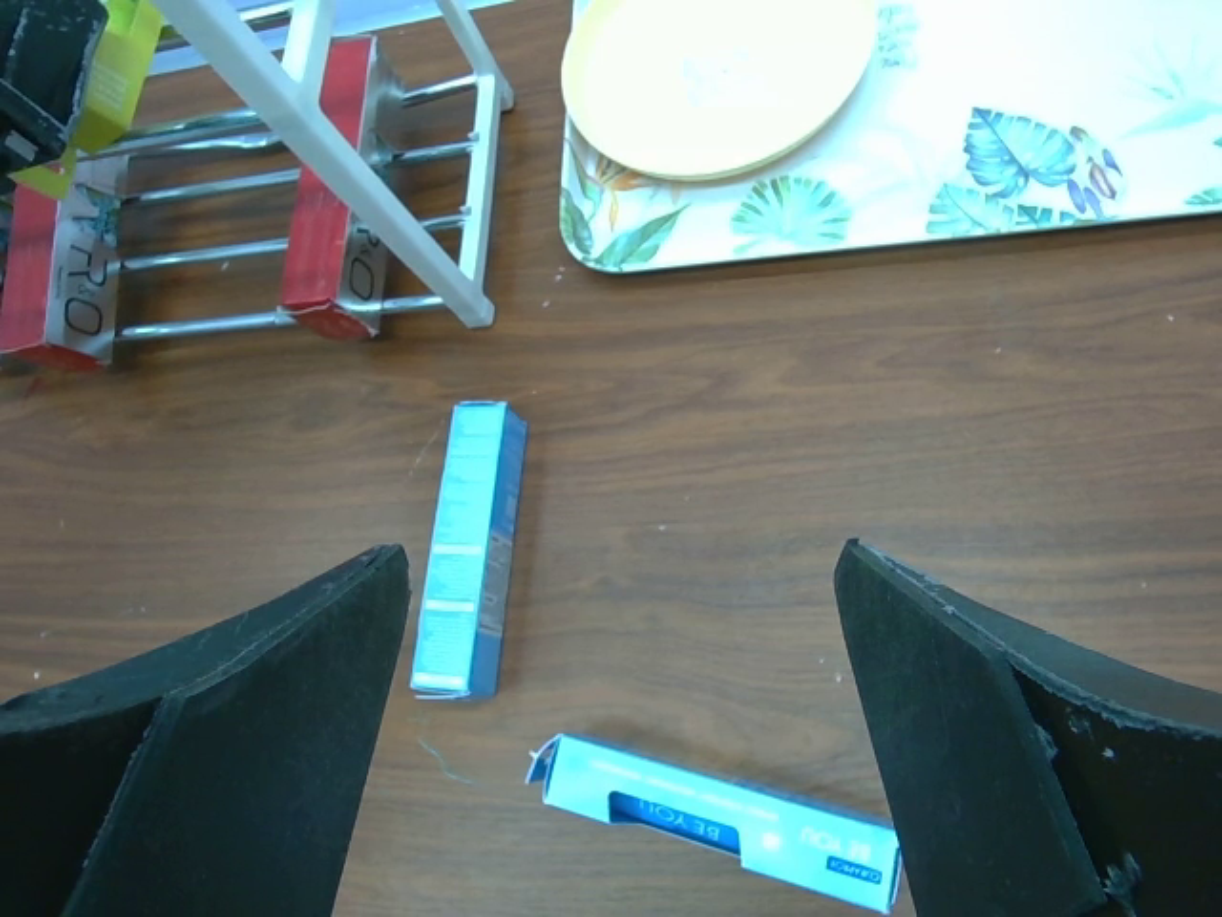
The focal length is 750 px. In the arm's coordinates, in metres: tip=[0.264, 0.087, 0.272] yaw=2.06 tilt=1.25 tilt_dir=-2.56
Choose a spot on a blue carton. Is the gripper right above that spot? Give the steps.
Blue carton: pixel (455, 667)
Going straight down, the gripper lands at: (748, 677)
Offset right in the image ≈ -0.144 m
Offset up in the image ≈ 0.003 m
Image right, in the arm's axes = (cos(yaw), sin(yaw)) = (cos(2.06), sin(2.06)) = (-0.470, 0.883)
Image up, in the arm's axes = (-sin(yaw), cos(yaw)) = (-0.883, -0.470)
Move = offset right × image right + offset up × image up = -0.144 × (-0.470, 0.883) + 0.003 × (-0.883, -0.470) = (0.065, -0.129) m
Target = tip + move = (0.264, 0.087) + (0.065, -0.129) = (0.329, -0.042) m
Distance to move = √(0.065² + (-0.129)²) = 0.144 m
Lined up (within 0.02 m)? 0.144 ≥ 0.02, so no
